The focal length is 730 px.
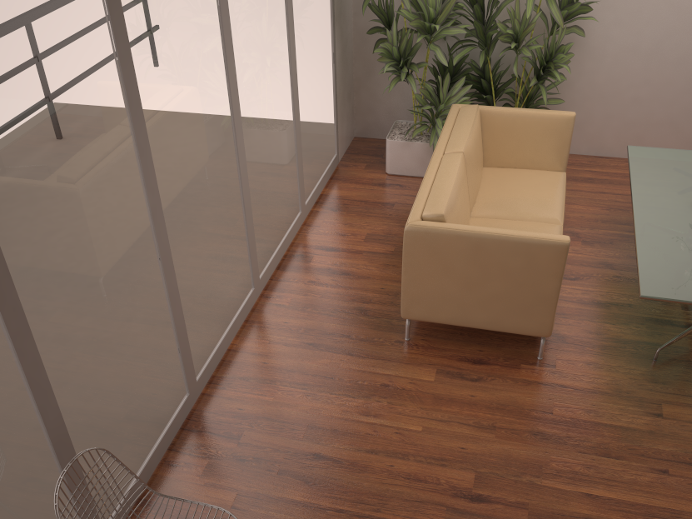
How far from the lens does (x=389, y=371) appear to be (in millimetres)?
4197

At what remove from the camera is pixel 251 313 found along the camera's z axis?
4698mm

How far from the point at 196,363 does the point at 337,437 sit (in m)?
0.88

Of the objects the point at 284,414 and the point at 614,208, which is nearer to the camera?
the point at 284,414

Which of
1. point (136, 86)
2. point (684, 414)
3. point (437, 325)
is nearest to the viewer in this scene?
point (136, 86)

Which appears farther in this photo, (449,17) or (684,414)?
(449,17)

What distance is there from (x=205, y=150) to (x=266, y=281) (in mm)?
1349

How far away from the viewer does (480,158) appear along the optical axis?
5.13 m

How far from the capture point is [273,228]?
4984 millimetres

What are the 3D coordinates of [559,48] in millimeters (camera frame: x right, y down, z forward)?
(1533, -1505, 5510)

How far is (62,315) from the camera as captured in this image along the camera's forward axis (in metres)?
2.72

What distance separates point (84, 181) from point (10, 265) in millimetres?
503

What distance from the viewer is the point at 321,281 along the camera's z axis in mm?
4991

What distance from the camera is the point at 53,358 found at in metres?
2.68

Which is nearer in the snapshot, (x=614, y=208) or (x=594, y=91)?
(x=614, y=208)

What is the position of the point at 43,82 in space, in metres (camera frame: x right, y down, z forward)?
(-1.01, -0.59, 2.51)

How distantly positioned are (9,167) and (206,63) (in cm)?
156

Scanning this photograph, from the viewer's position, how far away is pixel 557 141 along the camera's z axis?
17.4 feet

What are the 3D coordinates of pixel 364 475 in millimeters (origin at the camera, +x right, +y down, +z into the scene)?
(91, 1064, 3552)

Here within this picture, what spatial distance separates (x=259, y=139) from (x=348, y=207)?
144 cm

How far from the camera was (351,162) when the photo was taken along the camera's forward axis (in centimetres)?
652

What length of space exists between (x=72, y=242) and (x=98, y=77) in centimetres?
63

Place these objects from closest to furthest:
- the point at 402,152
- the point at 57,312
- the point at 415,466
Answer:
the point at 57,312 < the point at 415,466 < the point at 402,152
